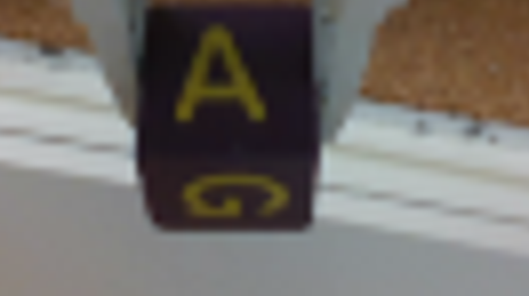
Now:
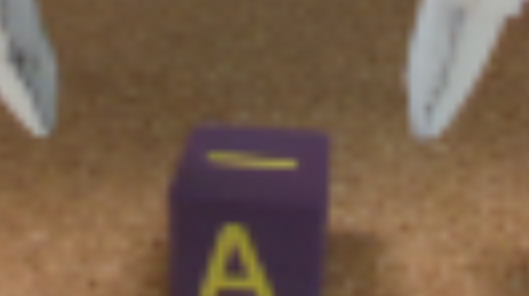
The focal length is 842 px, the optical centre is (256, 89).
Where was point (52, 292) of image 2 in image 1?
hidden
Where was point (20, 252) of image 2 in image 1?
hidden
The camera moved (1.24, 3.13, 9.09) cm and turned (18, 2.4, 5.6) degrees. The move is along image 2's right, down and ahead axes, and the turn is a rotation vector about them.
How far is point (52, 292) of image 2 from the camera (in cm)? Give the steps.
Match in image 1: hidden, so can't triangulate
Estimated depth: about 20.3 cm
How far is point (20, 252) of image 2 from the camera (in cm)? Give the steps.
Match in image 1: hidden, so can't triangulate
Estimated depth: about 21.6 cm
